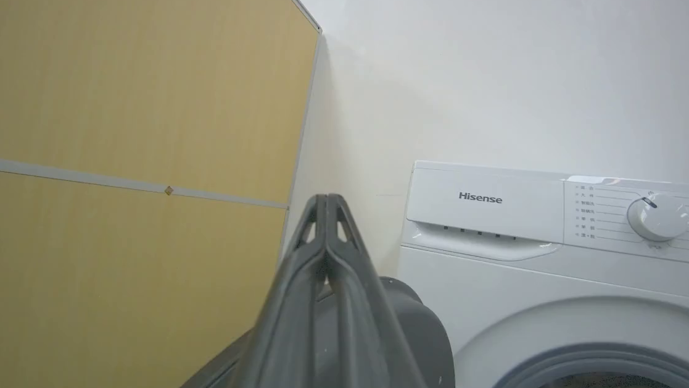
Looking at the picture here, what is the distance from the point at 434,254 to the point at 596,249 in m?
0.20

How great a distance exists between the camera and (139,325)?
0.66 meters

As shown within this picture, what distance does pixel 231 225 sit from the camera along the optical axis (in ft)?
3.02

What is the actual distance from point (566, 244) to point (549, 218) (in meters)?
0.04

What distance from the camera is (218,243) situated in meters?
0.87

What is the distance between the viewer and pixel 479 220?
45.1cm

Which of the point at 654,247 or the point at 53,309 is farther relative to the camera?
the point at 53,309

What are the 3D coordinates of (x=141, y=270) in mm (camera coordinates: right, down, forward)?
(-452, 170, 649)

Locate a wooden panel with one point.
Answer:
(94,94)

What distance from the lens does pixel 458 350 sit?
417 millimetres

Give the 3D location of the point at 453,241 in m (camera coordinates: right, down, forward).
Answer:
(0.158, 0.070, 0.448)

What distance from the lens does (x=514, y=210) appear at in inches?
17.48

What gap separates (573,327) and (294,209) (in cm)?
88.5

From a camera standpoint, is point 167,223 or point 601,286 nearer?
point 601,286

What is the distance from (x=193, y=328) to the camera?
80.7 cm

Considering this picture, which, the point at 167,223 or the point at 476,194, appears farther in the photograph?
the point at 167,223

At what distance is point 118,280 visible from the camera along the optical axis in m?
0.60

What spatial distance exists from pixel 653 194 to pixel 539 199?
0.13 meters
